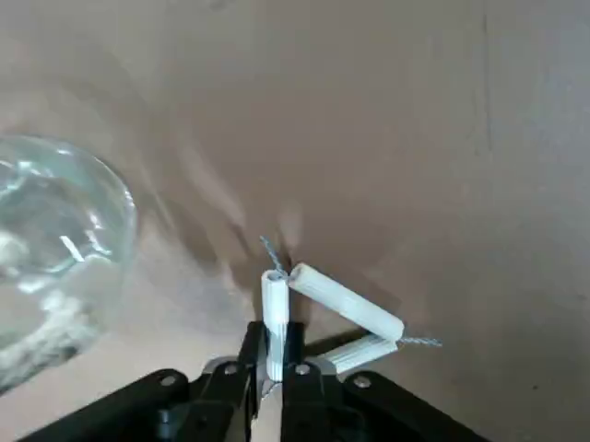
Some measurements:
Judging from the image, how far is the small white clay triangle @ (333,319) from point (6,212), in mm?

approx. 133 millimeters

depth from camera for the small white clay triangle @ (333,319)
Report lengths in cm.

approx. 16.8 centimeters

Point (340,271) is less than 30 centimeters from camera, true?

yes

